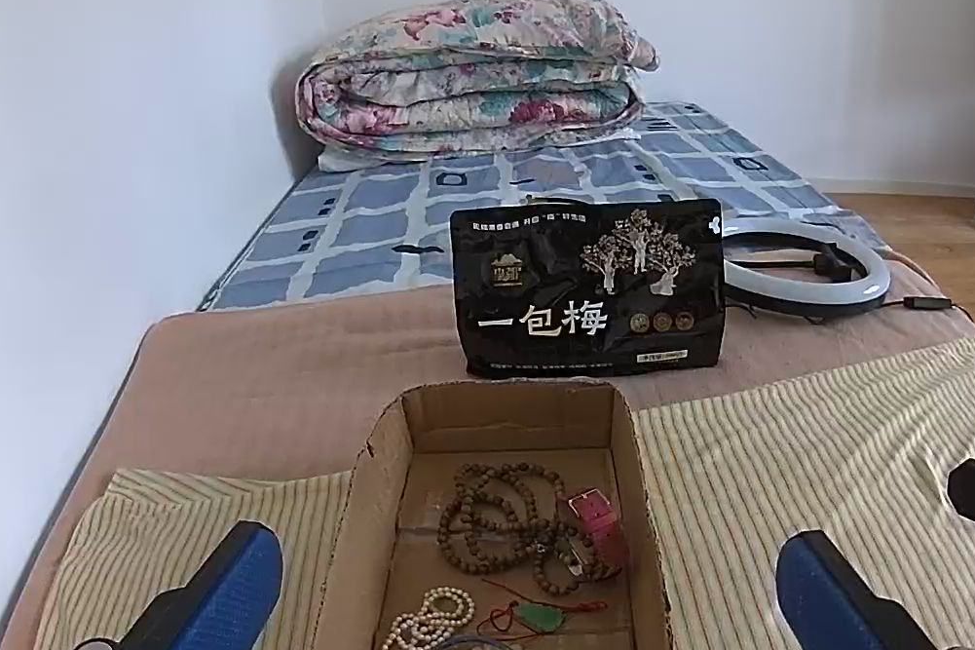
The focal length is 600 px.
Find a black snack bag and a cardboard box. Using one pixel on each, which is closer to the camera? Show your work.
Black snack bag: at (561, 288), depth ≈ 52.0 cm
Cardboard box: at (578, 429), depth ≈ 44.8 cm
Comparison: 44.8 < 52.0
Closer to the camera: cardboard box
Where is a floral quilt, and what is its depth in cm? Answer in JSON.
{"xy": [523, 68], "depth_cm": 112.4}
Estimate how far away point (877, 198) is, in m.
1.796
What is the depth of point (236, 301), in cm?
74.4
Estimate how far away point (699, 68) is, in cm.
159.6
